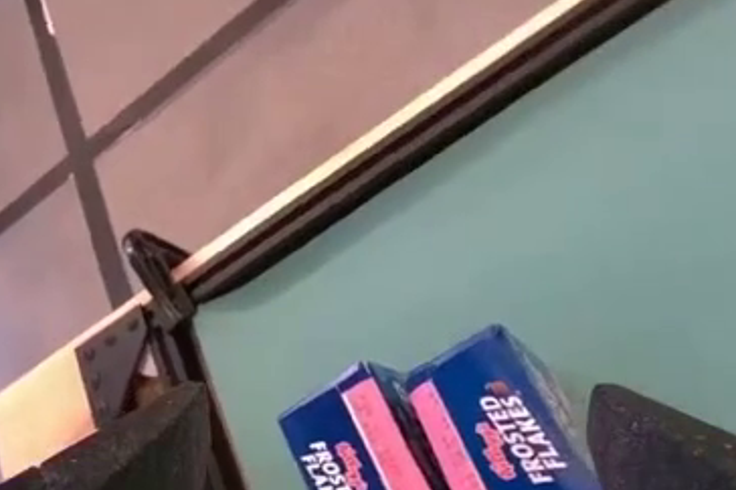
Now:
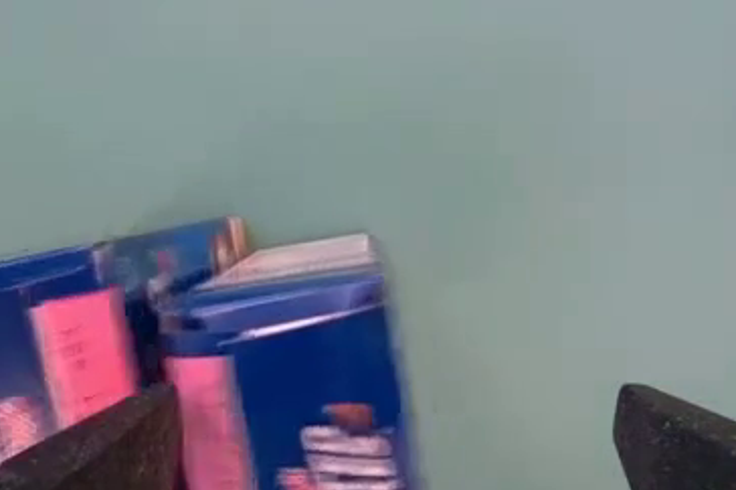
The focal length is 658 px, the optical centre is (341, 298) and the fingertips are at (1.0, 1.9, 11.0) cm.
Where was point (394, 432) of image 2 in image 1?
[522, 393]
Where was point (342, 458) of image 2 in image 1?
[503, 411]
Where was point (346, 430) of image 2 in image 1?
[500, 395]
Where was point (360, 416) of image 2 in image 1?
[504, 386]
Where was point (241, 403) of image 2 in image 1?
[441, 398]
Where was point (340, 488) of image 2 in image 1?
[508, 427]
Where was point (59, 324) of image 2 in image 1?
[356, 398]
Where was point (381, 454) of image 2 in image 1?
[518, 405]
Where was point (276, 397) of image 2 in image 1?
[459, 388]
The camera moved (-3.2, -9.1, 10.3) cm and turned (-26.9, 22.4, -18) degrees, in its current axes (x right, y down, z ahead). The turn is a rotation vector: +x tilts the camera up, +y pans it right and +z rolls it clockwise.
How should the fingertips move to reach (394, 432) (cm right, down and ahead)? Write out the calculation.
Same point in image 1: (522, 393)
Lens distortion: small
Corrected for the turn = (522, 393) rotated by (26.9, -22.4, 18) degrees = (273, 90)
Shift in y = 90 - 432 = -342 px
Pixels from centre = 90 - 298 = -208 px
Depth = (focal length · move down - pixels from centre · move ahead) / shift = (658 · (-9.1) - (-208) · 10.3) / (-342) = (-5987.8 - (-2142.4)) / (-342) = -3845.4 / (-342) = 11.2 cm
Right of the camera = (x - centre x) · depth / focal length = (394 - 341) · 11.2 / 658 = 0.9 cm
Down from the camera = (y - centre y) · depth / focal length = (432 - 298) · 11.2 / 658 = 2.3 cm
Offset = (right, down, depth) - fingertips = (0.9, 2.3, 11.2) - (1.0, 1.9, 11.0) = (-0.1, 0.4, 0.2) cm
Between the fingers? yes
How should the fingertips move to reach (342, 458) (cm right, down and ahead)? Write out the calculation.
Same point in image 1: (503, 411)
Lens distortion: small
Corrected for the turn = (503, 411) rotated by (26.9, -22.4, 18) degrees = (249, 101)
Shift in y = 101 - 458 = -357 px
Pixels from centre = 101 - 298 = -197 px
Depth = (focal length · move down - pixels from centre · move ahead) / shift = (658 · (-9.1) - (-197) · 10.3) / (-357) = (-5987.8 - (-2029.1)) / (-357) = -3958.7 / (-357) = 11.1 cm
Right of the camera = (x - centre x) · depth / focal length = (342 - 341) · 11.1 / 658 = 0.0 cm
Down from the camera = (y - centre y) · depth / focal length = (458 - 298) · 11.1 / 658 = 2.7 cm
Offset = (right, down, depth) - fingertips = (0.0, 2.7, 11.1) - (1.0, 1.9, 11.0) = (-1.0, 0.8, 0.1) cm
Between the fingers? yes
